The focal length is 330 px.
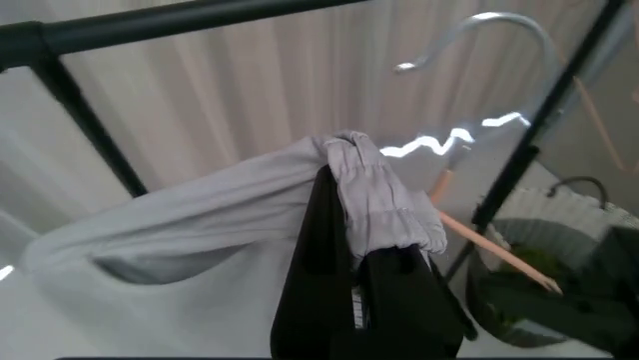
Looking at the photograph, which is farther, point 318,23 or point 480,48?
point 480,48

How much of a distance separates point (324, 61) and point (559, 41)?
3.557ft

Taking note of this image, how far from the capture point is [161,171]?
1294 millimetres

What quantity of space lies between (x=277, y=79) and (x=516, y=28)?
0.983 m

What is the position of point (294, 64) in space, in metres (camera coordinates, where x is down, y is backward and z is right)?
(-0.404, -1.116, -0.088)

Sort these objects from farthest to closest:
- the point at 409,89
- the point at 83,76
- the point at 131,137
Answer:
the point at 409,89 > the point at 131,137 > the point at 83,76

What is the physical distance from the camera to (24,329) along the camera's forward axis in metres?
1.180

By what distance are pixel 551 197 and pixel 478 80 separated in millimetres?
700

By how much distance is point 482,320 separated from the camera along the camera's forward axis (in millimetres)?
1094

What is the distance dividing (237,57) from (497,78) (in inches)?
45.85

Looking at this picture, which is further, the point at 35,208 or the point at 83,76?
the point at 35,208

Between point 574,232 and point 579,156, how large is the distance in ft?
1.982

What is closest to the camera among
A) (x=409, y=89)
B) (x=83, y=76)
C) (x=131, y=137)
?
(x=83, y=76)

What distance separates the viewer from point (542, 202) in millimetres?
973

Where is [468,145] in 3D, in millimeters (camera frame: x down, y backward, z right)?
(-188, -1690, 781)

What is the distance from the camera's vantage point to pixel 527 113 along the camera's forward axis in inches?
68.27

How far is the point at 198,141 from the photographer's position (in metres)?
1.226

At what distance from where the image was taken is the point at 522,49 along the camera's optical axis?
138.2cm

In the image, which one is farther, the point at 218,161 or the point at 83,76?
the point at 218,161

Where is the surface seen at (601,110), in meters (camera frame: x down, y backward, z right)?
(-0.290, -1.313, 1.151)

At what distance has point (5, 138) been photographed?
0.983m

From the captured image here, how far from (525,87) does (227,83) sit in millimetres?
1429

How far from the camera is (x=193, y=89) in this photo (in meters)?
1.067
